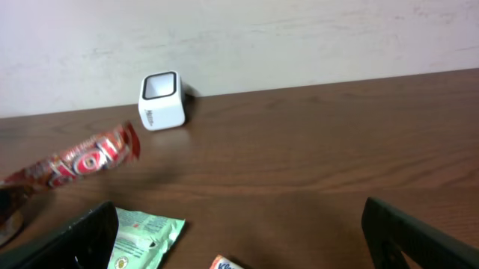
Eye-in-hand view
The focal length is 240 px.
1. Toward which side of the image, left or right, must the white box-shaped barcode scanner move to be horizontally centred?
Right.
2. From this view, does the white box-shaped barcode scanner appear wider than 20 cm? Reply YES or NO.
NO.
3. To drag the white box-shaped barcode scanner across to the packet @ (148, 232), does it go up or down in the image?
Down.
